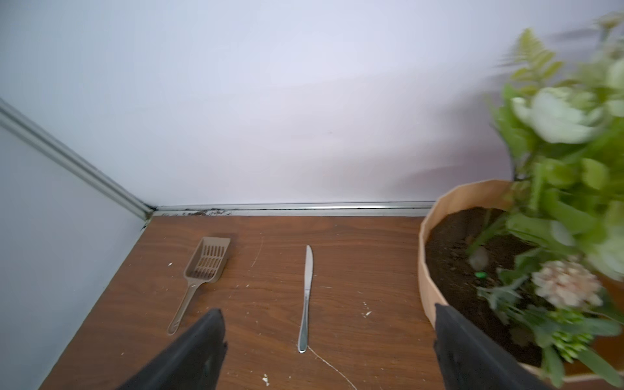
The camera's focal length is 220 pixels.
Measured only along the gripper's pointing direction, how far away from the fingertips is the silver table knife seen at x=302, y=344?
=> 17.7 cm.
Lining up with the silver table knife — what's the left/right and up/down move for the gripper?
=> Left by 2.7 cm / down by 31.2 cm.
